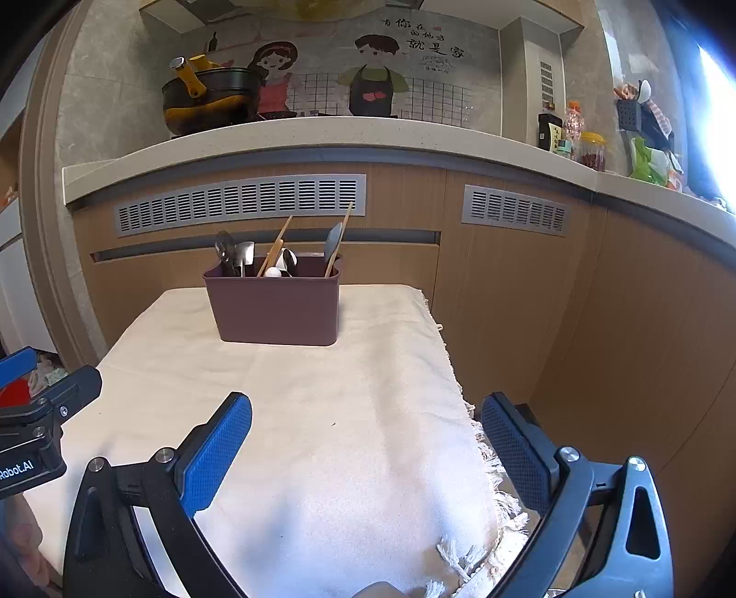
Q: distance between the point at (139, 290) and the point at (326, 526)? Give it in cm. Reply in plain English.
Going straight from the point at (139, 290) to the point at (326, 526) covers 68.0 cm.
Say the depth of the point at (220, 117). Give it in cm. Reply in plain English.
The image puts the point at (220, 117) at a depth of 53.9 cm.
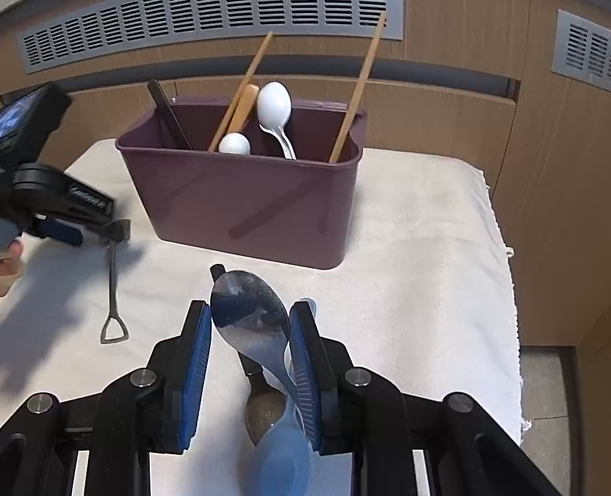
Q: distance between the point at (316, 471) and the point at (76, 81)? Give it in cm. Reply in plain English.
Going straight from the point at (316, 471) to the point at (76, 81) covers 58.9 cm.
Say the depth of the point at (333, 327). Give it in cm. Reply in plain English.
The image puts the point at (333, 327) at a depth of 24.5 cm.
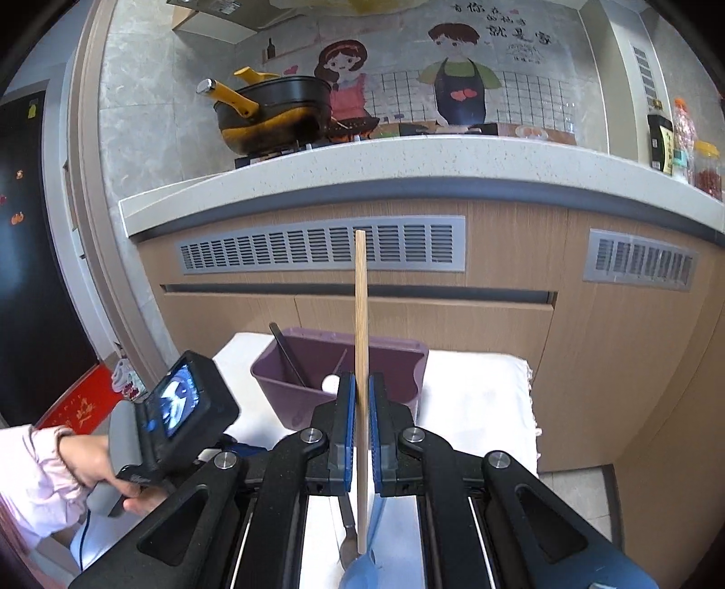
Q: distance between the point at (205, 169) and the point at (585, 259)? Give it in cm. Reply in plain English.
Going straight from the point at (205, 169) to the point at (585, 259) covers 106.6 cm.
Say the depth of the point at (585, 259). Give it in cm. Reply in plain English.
The image puts the point at (585, 259) at a depth of 30.6 cm.
